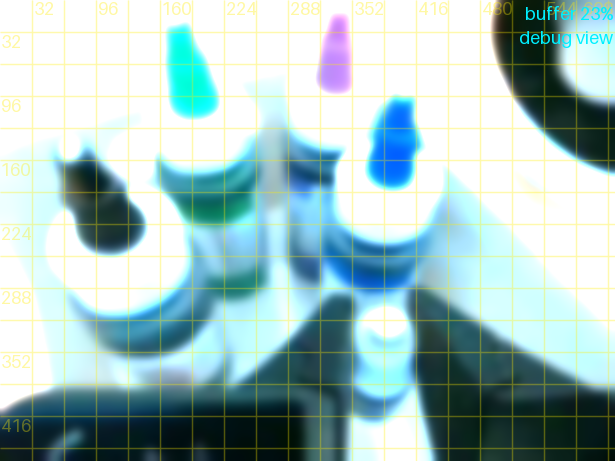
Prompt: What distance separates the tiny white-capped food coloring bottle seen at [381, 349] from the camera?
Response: 3.3 inches.

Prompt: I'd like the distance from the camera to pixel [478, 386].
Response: 2.3 inches.

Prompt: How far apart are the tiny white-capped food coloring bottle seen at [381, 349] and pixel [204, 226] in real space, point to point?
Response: 3.4 inches.

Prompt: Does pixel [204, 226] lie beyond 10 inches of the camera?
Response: No.

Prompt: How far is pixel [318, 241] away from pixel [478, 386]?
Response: 4.4 inches.

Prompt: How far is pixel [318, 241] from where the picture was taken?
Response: 6.6 inches.

